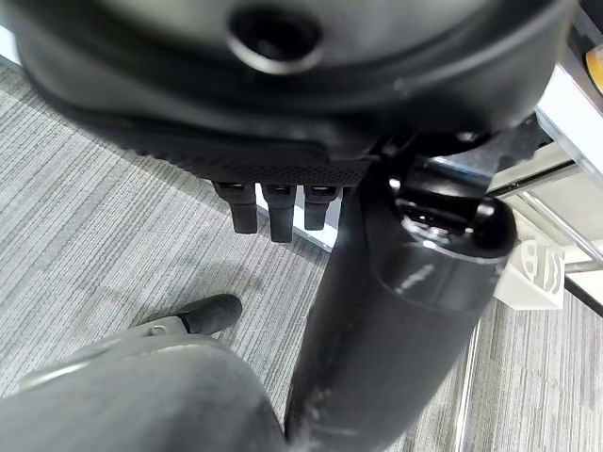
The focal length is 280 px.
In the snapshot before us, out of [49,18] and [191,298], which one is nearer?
[49,18]

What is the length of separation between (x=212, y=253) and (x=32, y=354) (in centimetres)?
31.7

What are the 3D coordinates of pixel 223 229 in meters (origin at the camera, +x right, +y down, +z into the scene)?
(-0.192, -0.017, 0.608)

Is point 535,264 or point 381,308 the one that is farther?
point 535,264

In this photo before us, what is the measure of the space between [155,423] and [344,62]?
137 mm

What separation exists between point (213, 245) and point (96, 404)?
1.631ft

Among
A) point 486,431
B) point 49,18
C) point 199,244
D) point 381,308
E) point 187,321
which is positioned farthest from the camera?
point 486,431

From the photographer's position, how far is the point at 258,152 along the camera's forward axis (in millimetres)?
61

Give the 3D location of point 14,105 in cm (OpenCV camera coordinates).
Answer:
(-53.4, -23.5, 50.0)

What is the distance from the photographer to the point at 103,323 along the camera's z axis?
49.7 cm

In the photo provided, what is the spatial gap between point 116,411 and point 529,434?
1.175 metres

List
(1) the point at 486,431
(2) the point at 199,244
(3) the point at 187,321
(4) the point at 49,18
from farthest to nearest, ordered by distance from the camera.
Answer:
(1) the point at 486,431, (2) the point at 199,244, (3) the point at 187,321, (4) the point at 49,18

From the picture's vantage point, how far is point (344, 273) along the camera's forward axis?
6.6cm

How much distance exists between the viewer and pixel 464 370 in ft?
2.588

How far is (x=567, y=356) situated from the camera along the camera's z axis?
103.4 cm

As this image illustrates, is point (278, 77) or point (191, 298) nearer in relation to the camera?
point (278, 77)

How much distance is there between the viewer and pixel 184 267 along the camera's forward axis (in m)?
0.562

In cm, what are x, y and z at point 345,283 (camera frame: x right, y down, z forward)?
(0.7, 1.1, 6.6)

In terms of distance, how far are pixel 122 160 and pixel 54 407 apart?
1.848ft

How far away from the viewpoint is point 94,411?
109mm

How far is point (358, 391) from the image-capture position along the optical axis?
70 mm

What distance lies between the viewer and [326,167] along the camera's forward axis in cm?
6.9

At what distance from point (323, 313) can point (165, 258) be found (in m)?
0.559
